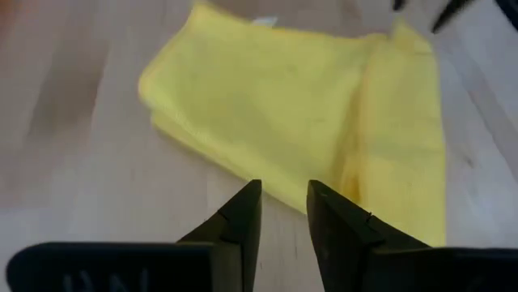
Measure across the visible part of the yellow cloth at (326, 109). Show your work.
Actual size ~ 24.6 cm
Edges: (149, 65), (442, 139)
Size in the image = sqrt((442 - 149)**2 + (139 - 65)**2) = 302 px
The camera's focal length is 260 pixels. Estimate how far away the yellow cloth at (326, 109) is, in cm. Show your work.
Depth = focal length * actual size / size in the image = 260 * 24.6 / 302 = 21.2 cm
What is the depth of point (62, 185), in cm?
18.4
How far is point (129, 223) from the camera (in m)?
0.175
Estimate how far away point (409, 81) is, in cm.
22.2
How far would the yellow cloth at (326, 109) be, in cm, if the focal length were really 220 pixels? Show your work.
Depth = focal length * actual size / size in the image = 220 * 24.6 / 302 = 17.9 cm
